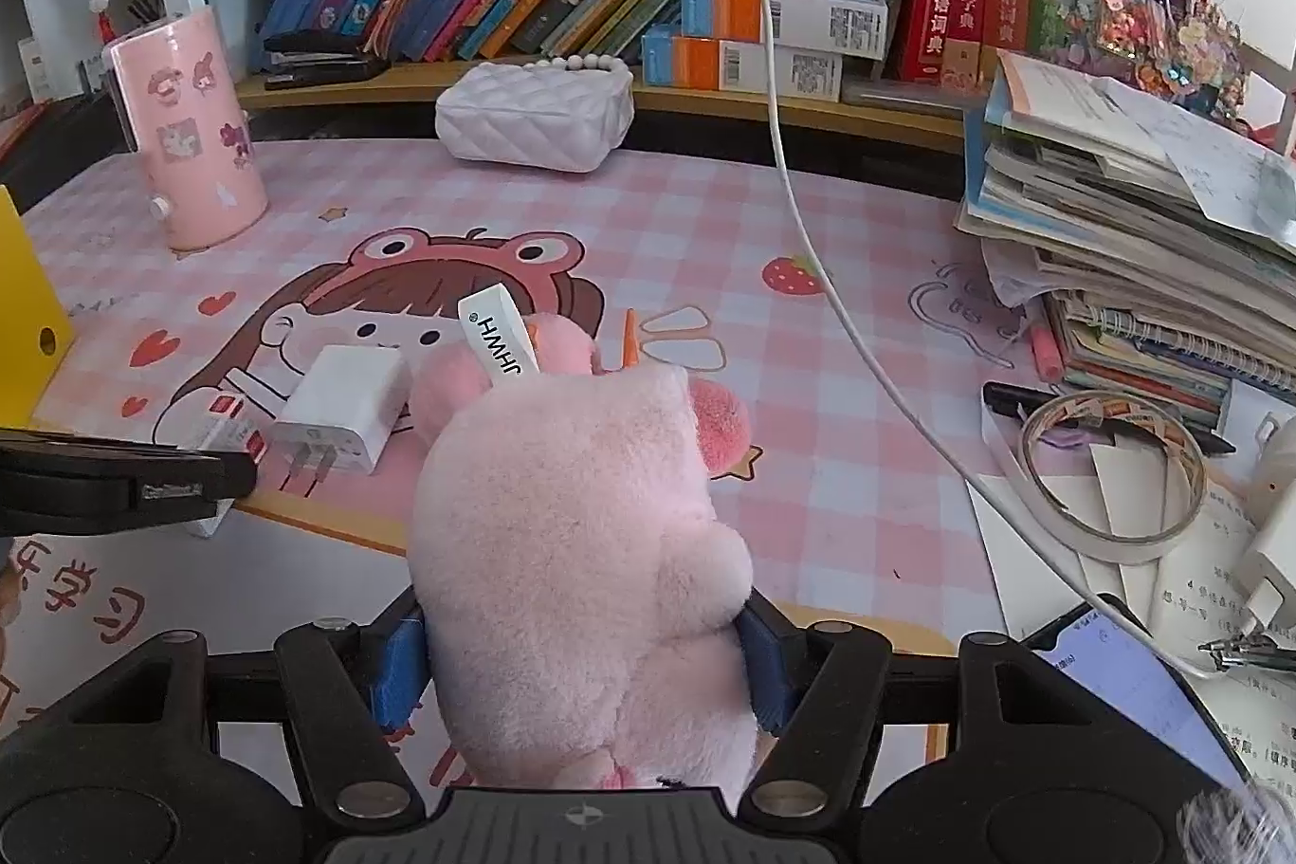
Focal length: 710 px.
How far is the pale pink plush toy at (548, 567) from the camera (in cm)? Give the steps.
True size ≈ 5.7 cm
Opposite edges: (412, 577), (749, 553)
Size in pixels = √((749 − 412)² + (577 − 553)²) = 338 px
Depth = focal length × true size ÷ size in pixels = 710 × 5.7 ÷ 338 = 12.0 cm
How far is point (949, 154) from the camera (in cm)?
45.3
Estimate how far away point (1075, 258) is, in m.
0.252
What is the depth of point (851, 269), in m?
0.358
